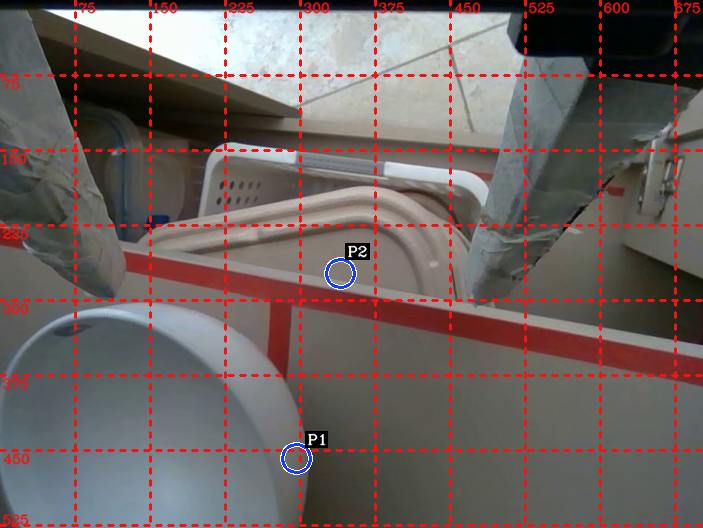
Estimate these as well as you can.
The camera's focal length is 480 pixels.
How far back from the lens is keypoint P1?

0.146 metres

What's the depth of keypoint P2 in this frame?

0.282 metres

